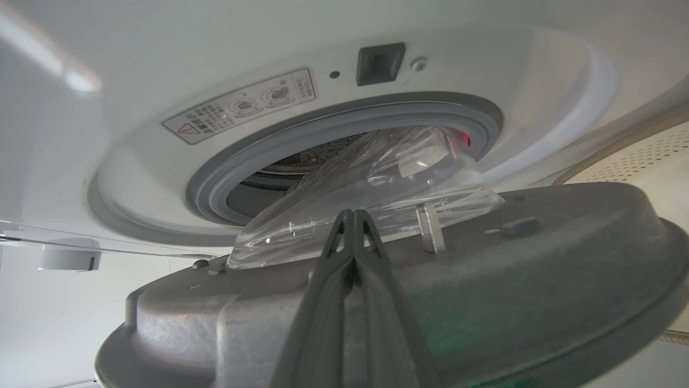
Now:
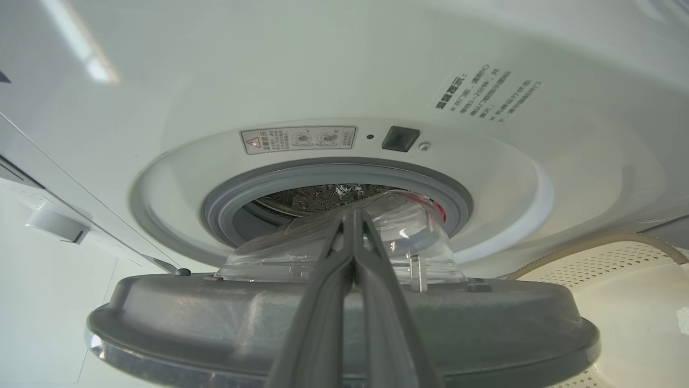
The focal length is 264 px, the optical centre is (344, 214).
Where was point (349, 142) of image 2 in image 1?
[309, 91]
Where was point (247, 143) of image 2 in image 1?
[179, 133]
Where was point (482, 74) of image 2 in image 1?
out of view
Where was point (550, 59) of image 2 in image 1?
out of view
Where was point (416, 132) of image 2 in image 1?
[400, 47]
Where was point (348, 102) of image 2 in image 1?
[266, 38]
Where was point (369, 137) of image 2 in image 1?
[333, 75]
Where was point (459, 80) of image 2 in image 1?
out of view
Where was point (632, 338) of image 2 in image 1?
out of view
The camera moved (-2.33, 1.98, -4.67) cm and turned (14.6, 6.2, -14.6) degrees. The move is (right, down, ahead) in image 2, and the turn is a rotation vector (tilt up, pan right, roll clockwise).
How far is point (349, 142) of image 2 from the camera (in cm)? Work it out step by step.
In image 1: (309, 91)
Lens distortion: small
Without the rotation = (309, 91) rotated by (-14.6, -6.2, 14.6) degrees = (306, 156)
Shift in x = 306 - 349 = -43 px
Pixels from centre = 306 - 344 = -38 px
Depth = (focal length * move right - pixels from centre * move ahead) / shift = (264 * (-2.33) - (-38) * (-4.67)) / (-43) = (-615.12 - 177.46) / (-43) = -792.58 / (-43) = 18.4 cm
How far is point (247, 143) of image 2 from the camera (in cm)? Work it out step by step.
In image 1: (179, 133)
Lens distortion: small
Without the rotation = (179, 133) rotated by (-14.6, -6.2, 14.6) degrees = (167, 157)
Shift in x = 167 - 247 = -80 px
Pixels from centre = 167 - 344 = -177 px
Depth = (focal length * move right - pixels from centre * move ahead) / shift = (264 * (-2.33) - (-177) * (-4.67)) / (-80) = (-615.12 - 826.59) / (-80) = -1441.71 / (-80) = 18.0 cm
